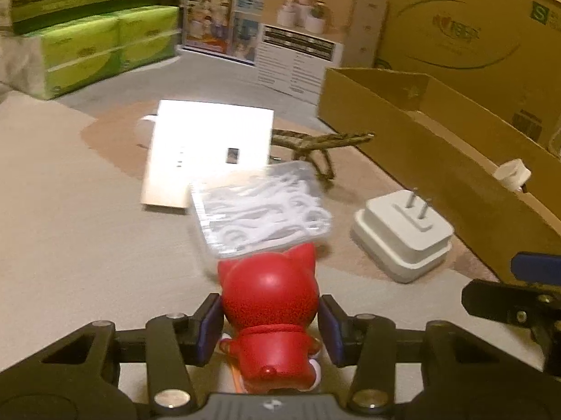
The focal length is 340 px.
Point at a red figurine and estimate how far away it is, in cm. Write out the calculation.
Pixel: (269, 291)
Opposite edges: (228, 320), (314, 316)
Apparent size = √((314 − 228)² + (320 − 316)²) = 86 px
Physical size ≈ 3.6 cm
Depth = focal length × physical size / apparent size = 340 × 3.6 / 86 = 14.2 cm
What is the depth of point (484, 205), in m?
0.231
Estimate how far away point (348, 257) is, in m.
0.229
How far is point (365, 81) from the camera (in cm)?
39.4
